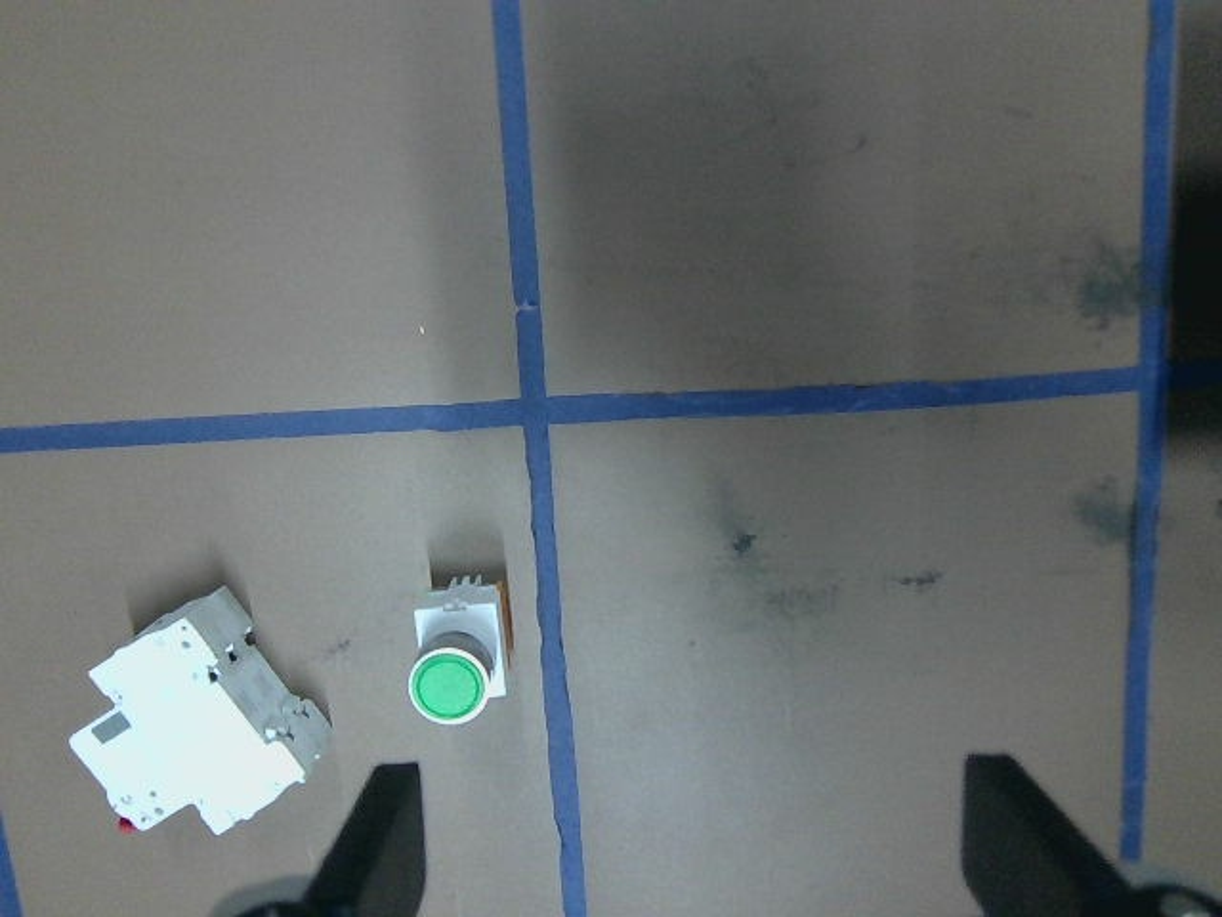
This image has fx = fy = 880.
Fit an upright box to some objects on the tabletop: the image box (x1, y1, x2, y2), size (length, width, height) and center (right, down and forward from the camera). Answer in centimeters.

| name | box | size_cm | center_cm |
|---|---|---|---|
| white circuit breaker | [69, 588, 332, 835] | [7.7, 6.9, 3.8] | [-15.8, 9.9, 34.0] |

